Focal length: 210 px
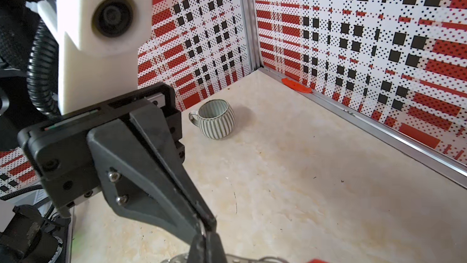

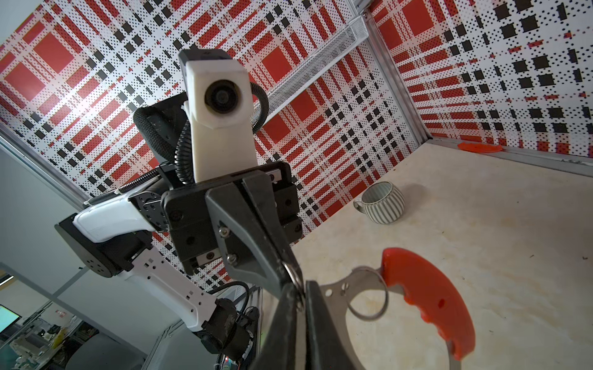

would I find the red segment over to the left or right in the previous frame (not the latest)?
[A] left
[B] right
[B] right
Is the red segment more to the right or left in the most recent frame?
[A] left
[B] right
[B] right
